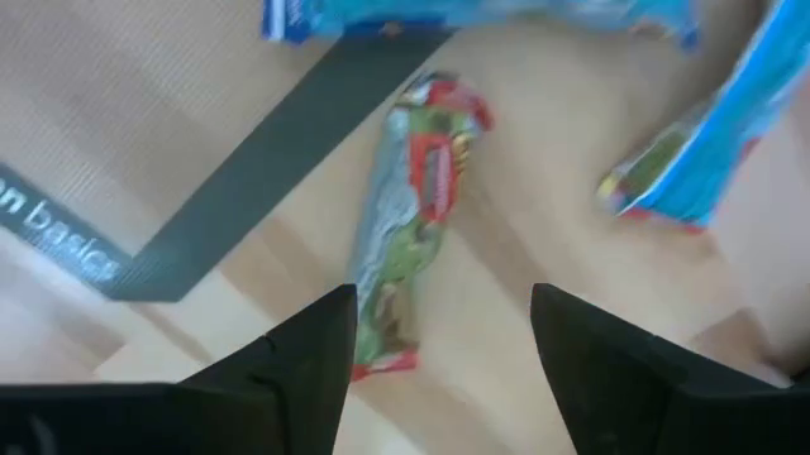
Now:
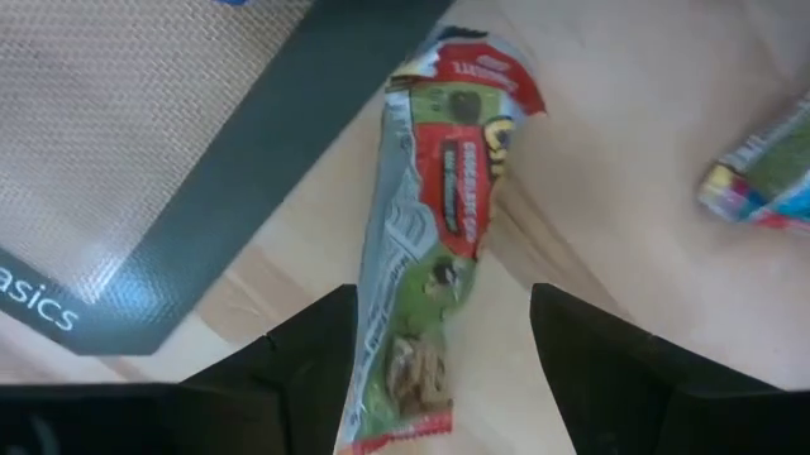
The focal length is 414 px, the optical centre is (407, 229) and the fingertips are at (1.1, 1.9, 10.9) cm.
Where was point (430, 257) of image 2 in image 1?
[412, 224]
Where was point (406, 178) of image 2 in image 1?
[399, 169]
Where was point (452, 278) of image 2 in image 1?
[427, 239]
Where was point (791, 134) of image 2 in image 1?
[652, 153]
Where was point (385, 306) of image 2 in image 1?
[378, 256]
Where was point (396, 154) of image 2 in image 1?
[392, 152]
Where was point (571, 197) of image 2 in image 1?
[510, 189]
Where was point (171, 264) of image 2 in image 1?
[203, 229]
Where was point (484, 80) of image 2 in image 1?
[454, 102]
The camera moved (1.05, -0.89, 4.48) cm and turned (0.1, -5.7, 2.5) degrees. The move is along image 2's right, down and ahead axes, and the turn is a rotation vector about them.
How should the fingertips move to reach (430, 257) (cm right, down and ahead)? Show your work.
In image 1: (412, 224)
Lens distortion: small
Corrected for the turn = (412, 224) rotated by (-0.1, 5.7, -2.5) degrees = (453, 224)
Parallax in y = 224 − 257 = -33 px
Pixels from centre = 224 − 229 = -5 px
Depth = (focal length × move down − pixels from centre × move ahead) ÷ parallax = (414 × (-0.89) − (-5) × 4.48) ÷ (-33) = (-368.46 − (-22.4)) ÷ (-33) = -346.06 ÷ (-33) = 10.5 cm
Right of the camera = (x − centre x) × depth ÷ focal length = (430 − 407) × 10.5 ÷ 414 = 0.6 cm
Down from the camera = (y − centre y) × depth ÷ focal length = (257 − 229) × 10.5 ÷ 414 = 0.7 cm
Offset = (right, down, depth) − fingertips = (0.6, 0.7, 10.5) − (1.1, 1.9, 10.9) = (-0.5, -1.2, -0.4) cm
Between the fingers? maybe
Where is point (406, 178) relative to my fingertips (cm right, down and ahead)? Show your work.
In image 1: (399, 169)
Lens distortion: small
Corrected for the turn = (399, 169) rotated by (-0.1, 5.7, -2.5) degrees = (438, 169)
Parallax in x = 438 − 406 = 32 px
Pixels from centre = 438 − 407 = 31 px
Depth = (focal length × move right − pixels from centre × move ahead) ÷ parallax = (414 × 1.05 − 31 × 4.48) ÷ 32 = (434.7 − 138.88) ÷ 32 = 295.82 ÷ 32 = 9.2 cm
Right of the camera = (x − centre x) × depth ÷ focal length = (406 − 407) × 9.2 ÷ 414 = 0.0 cm
Down from the camera = (y − centre y) × depth ÷ focal length = (178 − 229) × 9.2 ÷ 414 = -1.1 cm
Offset = (right, down, depth) − fingertips = (0.0, -1.1, 9.2) − (1.1, 1.9, 10.9) = (-1.1, -3.0, -1.7) cm
Between the fingers? no
